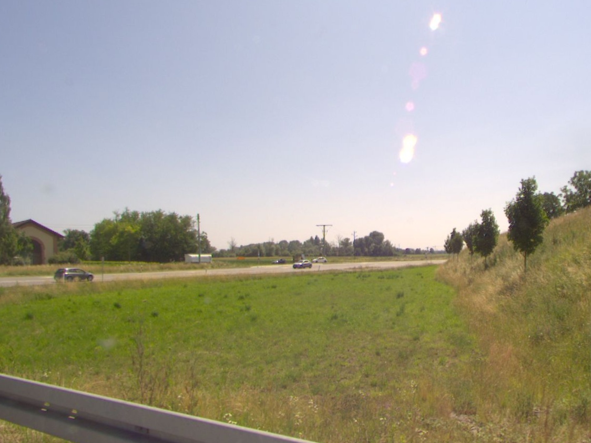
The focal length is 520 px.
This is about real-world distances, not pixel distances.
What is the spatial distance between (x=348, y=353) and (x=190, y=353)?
576 centimetres

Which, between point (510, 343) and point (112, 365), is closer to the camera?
point (510, 343)

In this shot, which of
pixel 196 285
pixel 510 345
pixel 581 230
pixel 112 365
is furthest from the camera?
pixel 196 285

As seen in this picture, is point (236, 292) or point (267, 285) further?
point (267, 285)

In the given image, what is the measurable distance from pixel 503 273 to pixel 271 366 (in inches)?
768

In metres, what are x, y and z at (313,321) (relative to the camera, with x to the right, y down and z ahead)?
(0.94, 5.04, 26.82)

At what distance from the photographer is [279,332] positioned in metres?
23.7

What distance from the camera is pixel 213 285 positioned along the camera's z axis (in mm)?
57512

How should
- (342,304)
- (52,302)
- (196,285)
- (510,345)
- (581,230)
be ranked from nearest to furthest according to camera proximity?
(510,345)
(581,230)
(342,304)
(52,302)
(196,285)

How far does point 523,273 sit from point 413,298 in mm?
11862

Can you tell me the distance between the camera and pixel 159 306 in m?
37.0

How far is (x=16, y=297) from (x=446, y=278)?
38157 mm

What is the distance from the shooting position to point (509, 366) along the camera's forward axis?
14.6 meters

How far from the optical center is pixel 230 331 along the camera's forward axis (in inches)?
974

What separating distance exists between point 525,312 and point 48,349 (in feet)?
59.9

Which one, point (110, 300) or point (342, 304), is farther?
point (110, 300)

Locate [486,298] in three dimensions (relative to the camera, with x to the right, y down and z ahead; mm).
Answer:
(10233, 3918, 26443)

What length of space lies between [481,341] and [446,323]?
5581mm

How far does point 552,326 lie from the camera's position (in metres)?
15.9

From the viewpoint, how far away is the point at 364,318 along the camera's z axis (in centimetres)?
2772

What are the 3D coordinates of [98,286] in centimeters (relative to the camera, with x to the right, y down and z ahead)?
(-1791, 592, 5034)

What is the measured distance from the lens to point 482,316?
2244cm

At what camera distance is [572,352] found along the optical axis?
13.2 metres
